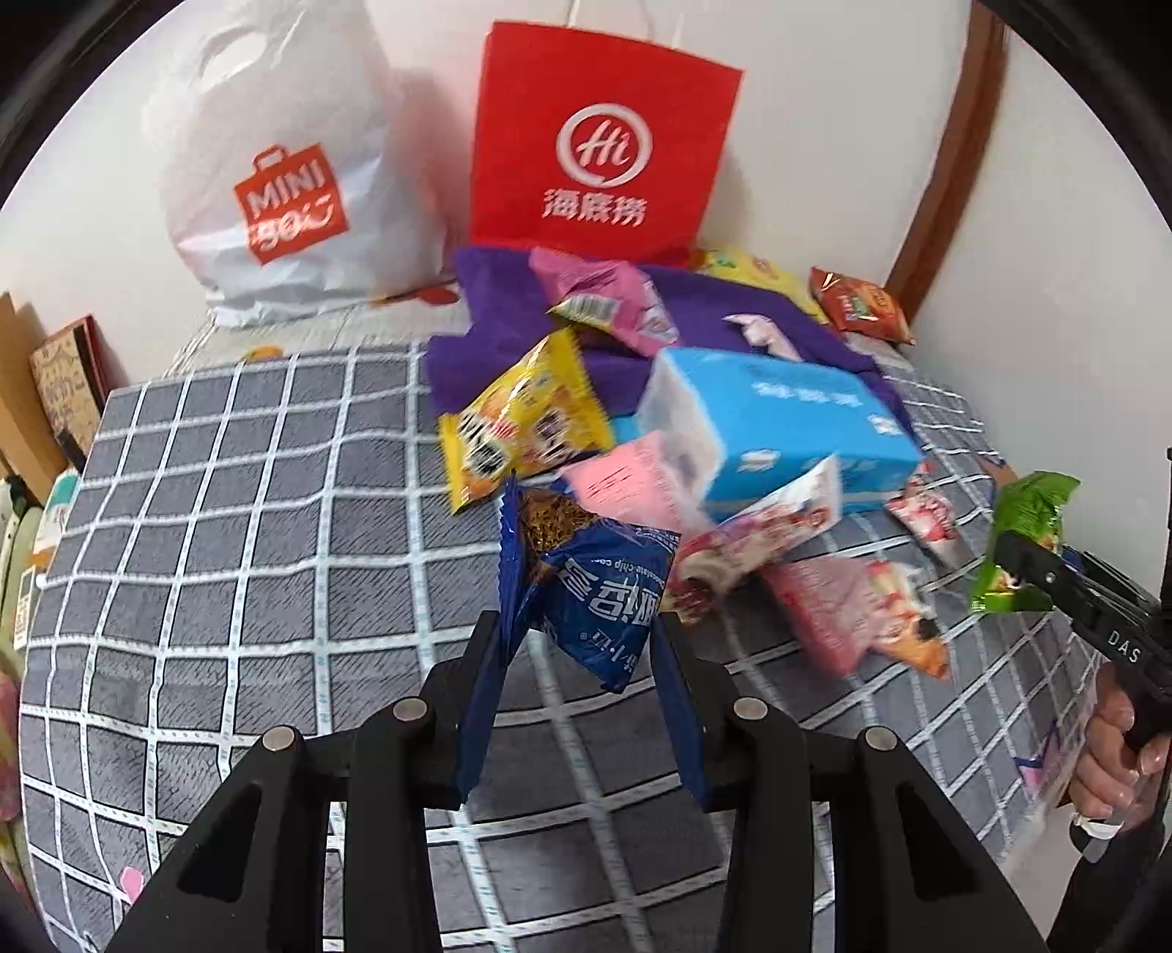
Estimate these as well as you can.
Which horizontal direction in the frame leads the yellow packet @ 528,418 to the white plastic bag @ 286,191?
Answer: left
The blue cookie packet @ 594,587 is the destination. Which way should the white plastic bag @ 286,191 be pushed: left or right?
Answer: right
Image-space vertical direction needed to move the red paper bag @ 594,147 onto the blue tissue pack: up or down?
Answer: down
